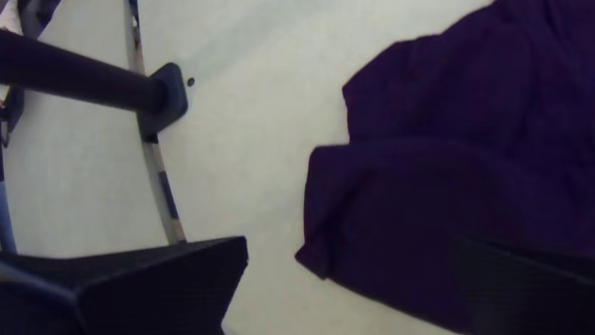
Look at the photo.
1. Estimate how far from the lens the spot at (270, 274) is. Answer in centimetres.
Its depth is about 21.3 cm.
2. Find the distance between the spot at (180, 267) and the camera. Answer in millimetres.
Maybe 72 mm.
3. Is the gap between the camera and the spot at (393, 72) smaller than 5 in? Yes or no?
no
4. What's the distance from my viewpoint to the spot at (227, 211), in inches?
About 8.9 in.
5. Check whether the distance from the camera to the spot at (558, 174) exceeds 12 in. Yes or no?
no
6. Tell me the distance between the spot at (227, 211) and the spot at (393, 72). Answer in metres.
Close to 0.137 m.
